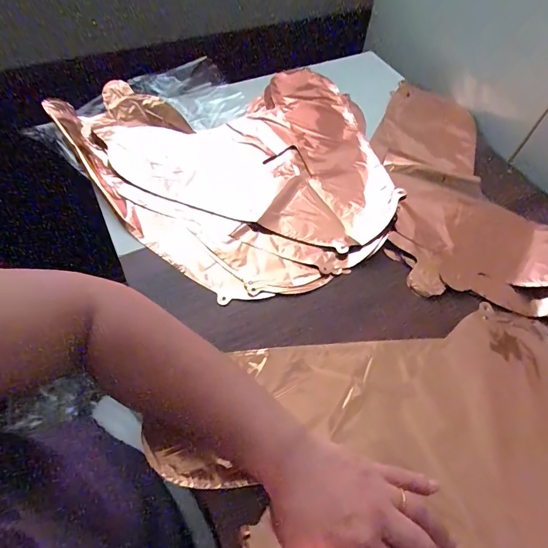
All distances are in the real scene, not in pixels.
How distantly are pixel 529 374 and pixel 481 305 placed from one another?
0.08m

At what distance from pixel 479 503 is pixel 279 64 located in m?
0.72

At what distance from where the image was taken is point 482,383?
0.37 metres

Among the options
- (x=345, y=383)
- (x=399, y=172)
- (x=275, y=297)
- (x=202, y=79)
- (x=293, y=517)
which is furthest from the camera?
(x=202, y=79)

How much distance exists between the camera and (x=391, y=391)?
0.35 m

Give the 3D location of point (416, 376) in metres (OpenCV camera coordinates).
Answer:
(0.143, 0.103, 0.365)

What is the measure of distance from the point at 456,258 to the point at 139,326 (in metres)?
0.37

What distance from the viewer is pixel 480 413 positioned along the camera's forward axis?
351mm

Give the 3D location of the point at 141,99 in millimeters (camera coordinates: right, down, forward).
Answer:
(-194, -256, 536)

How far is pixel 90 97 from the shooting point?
1.705ft

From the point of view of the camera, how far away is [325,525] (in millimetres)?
265

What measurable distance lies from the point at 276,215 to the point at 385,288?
163 mm

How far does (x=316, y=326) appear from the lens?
38.9cm

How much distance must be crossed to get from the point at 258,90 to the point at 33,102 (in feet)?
1.14

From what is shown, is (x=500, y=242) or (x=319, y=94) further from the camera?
(x=319, y=94)

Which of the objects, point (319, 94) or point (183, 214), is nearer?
point (183, 214)

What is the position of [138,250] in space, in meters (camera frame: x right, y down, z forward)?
(-0.161, -0.028, 0.434)

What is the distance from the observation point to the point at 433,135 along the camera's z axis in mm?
567

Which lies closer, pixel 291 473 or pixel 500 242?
pixel 291 473

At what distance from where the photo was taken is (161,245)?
44.6 centimetres

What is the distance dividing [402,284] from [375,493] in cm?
22.4

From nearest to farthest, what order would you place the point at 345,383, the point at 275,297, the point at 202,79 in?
the point at 345,383 → the point at 275,297 → the point at 202,79

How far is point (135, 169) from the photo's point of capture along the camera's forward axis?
49.5 cm
